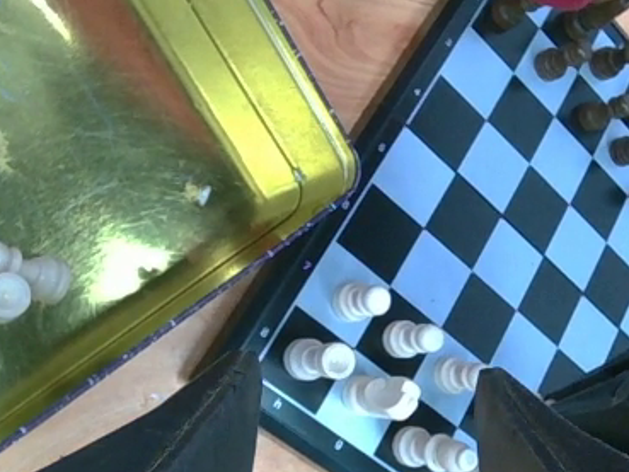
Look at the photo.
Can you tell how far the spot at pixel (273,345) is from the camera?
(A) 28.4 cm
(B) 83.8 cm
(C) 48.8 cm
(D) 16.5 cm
(A)
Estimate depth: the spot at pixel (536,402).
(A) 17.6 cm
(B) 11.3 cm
(B)
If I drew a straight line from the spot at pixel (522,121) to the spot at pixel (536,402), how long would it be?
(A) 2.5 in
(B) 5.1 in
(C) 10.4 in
(C)
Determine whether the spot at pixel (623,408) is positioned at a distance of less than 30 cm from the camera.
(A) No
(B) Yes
(B)
